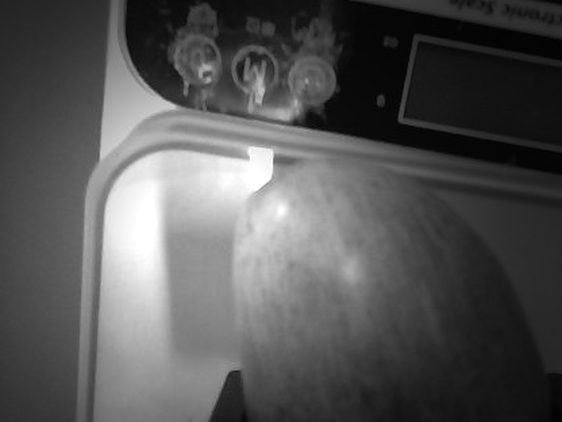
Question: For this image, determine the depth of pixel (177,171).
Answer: Depth: 16.3 centimeters.

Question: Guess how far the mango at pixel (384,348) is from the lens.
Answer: Estimated at 11.4 centimeters.

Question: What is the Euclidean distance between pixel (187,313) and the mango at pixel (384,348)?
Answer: Close to 7.5 centimeters.

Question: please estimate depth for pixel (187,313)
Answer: It's roughly 17.5 centimeters from the lens.

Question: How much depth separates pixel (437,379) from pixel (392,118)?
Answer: My estimate is 5.4 centimeters.

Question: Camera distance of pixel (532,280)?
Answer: Close to 16.3 centimeters.

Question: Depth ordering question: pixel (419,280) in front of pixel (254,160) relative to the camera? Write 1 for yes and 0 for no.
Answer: 1

